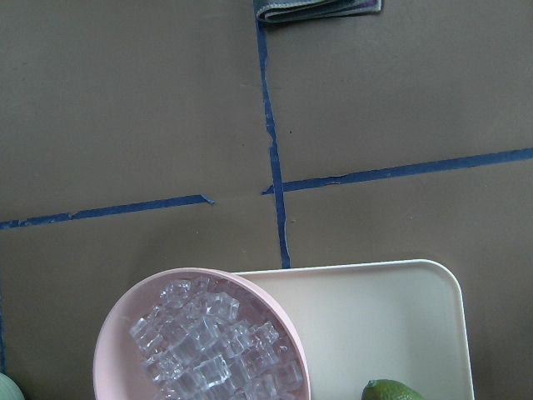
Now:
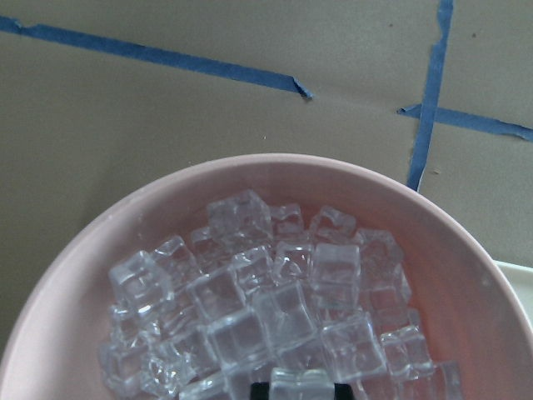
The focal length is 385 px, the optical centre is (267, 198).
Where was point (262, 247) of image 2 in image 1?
[187, 302]
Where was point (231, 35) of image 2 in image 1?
[164, 183]
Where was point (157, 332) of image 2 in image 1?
[158, 352]
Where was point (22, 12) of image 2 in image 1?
[70, 208]
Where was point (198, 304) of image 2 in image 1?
[170, 335]
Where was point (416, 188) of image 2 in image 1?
[284, 234]
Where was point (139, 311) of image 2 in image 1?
[147, 345]
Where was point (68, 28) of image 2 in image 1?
[91, 208]
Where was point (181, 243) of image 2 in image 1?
[158, 309]
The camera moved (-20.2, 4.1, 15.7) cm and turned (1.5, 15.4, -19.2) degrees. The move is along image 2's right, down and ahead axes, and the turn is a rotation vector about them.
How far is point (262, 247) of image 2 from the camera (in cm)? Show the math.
Match in image 1: (187, 302)
Lens distortion: small
Corrected for the turn = (187, 302) rotated by (-1.5, -15.4, 19.2) degrees = (34, 270)
Shift in x = 34 - 262 = -228 px
Pixels from centre = 34 - 267 = -233 px
Depth = (focal length * move right - pixels from centre * move ahead) / shift = (385 * (-20.2) - (-233) * 15.7) / (-228) = (-7777 - (-3658.1)) / (-228) = -4118.9 / (-228) = 18.1 cm
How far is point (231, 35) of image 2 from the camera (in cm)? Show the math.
Match in image 1: (164, 183)
Lens distortion: small
Corrected for the turn = (164, 183) rotated by (-1.5, -15.4, 19.2) degrees = (55, 136)
Shift in x = 55 - 231 = -176 px
Pixels from centre = 55 - 267 = -212 px
Depth = (focal length * move right - pixels from centre * move ahead) / shift = (385 * (-20.2) - (-212) * 15.7) / (-176) = (-7777 - (-3328.4)) / (-176) = -4448.6 / (-176) = 25.3 cm
